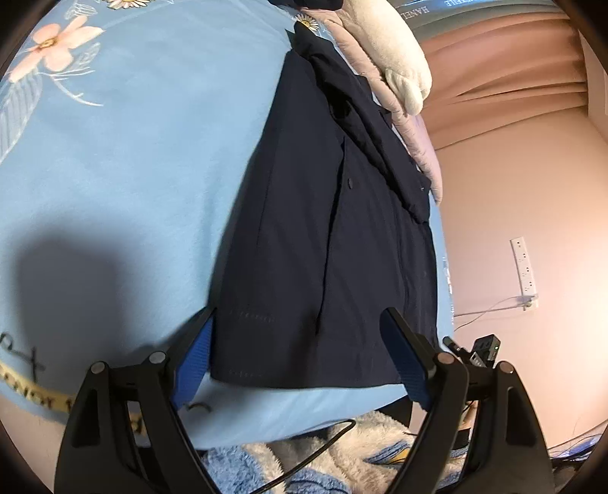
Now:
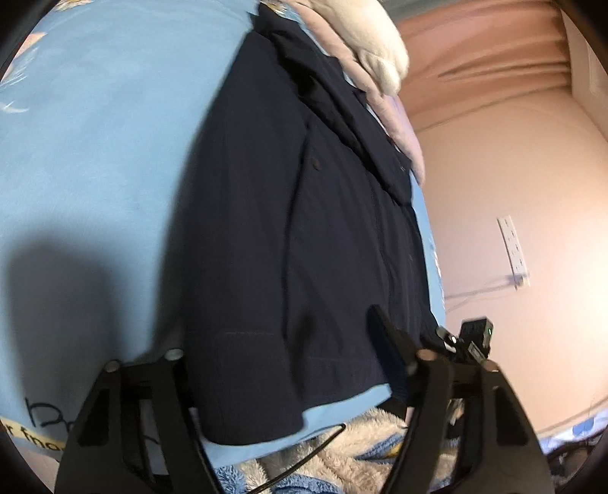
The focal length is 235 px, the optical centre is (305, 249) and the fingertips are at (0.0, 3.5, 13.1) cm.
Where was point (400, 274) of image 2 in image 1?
[415, 287]
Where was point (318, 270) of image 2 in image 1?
[348, 276]
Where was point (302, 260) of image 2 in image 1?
[338, 263]
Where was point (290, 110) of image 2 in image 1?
[328, 132]
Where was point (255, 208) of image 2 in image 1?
[303, 220]
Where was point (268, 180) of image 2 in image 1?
[312, 196]
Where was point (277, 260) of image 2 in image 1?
[317, 264]
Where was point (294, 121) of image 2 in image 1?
[332, 142]
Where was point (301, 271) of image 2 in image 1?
[337, 273]
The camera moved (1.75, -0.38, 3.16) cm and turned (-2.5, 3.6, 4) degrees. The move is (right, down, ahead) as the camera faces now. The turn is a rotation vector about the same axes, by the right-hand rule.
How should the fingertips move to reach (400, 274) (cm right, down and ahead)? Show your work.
Same point in image 1: (415, 287)
Lens distortion: small
Without the rotation = (415, 287) rotated by (2.5, -3.6, -4) degrees = (399, 269)
Parallax in y = 269 - 274 = -5 px, too small to triangulate
Depth: about 31.9 cm
Right of the camera: about 13.8 cm
Down from the camera: about 3.6 cm
From the fingertips = (right, down, depth) - fingertips = (13.8, 3.6, 31.9) - (0.0, 3.5, 13.1) = (13.8, 0.1, 18.8) cm
Between the fingers? no
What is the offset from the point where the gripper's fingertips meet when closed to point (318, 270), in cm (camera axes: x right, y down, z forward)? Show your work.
Same point in image 1: (348, 276)
Lens distortion: too large to triangulate
Depth: about 17.0 cm
Right of the camera = (x - centre x) * depth / focal length = (318 - 305) * 17.0 / 235 = 0.9 cm
Down from the camera = (y - centre y) * depth / focal length = (270 - 249) * 17.0 / 235 = 1.5 cm
From the fingertips = (right, down, depth) - fingertips = (0.9, 1.5, 17.0) - (0.0, 3.5, 13.1) = (0.9, -2.0, 3.9) cm
Between the fingers? no
